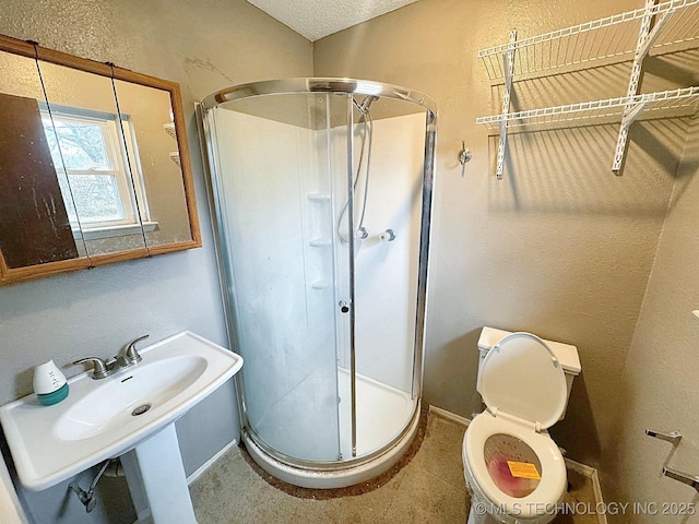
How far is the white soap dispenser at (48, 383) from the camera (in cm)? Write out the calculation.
Edge pixels: (39, 364), (58, 403)
True size ~ 14.4 cm
Size in the image = sqrt((58 - 39)**2 + (403 - 364)**2) = 43 px
Focal length ~ 280 px
Distance from the camera = focal length * true size / size in the image = 280 * 14.4 / 43 = 93.8 cm
